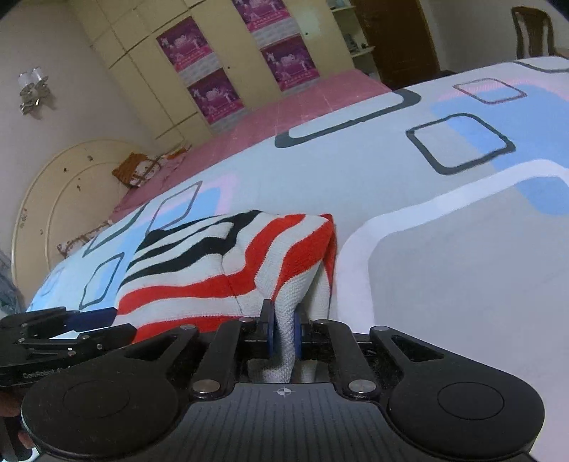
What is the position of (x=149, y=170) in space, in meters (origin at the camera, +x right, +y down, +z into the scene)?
(-1.087, -0.602, 1.869)

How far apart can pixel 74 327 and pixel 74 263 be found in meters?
0.537

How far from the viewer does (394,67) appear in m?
2.349

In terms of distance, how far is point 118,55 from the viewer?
172.6 cm

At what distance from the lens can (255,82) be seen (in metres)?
2.144

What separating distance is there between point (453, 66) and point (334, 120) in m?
3.261

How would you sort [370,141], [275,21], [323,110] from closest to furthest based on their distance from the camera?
[370,141]
[323,110]
[275,21]

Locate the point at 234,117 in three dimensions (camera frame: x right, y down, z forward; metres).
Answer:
(-0.502, -1.267, 2.362)

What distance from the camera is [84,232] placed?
1.333 m

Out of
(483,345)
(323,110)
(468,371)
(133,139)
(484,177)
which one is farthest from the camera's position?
(133,139)

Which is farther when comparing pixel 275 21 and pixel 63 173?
pixel 275 21

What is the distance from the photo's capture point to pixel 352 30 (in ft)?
6.791

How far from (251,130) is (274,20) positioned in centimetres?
136.9

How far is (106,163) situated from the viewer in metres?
1.671

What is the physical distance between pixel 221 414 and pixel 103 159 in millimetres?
2254

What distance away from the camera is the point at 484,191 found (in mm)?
176

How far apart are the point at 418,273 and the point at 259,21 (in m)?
2.581

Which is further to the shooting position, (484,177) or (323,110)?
(323,110)

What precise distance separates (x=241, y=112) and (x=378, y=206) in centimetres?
251.3

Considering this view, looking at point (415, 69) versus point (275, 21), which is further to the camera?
point (415, 69)

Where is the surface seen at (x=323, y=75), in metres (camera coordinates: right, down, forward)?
(0.367, -1.610, 2.114)

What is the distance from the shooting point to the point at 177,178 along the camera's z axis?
1.649 m

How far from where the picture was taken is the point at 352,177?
26.7 centimetres
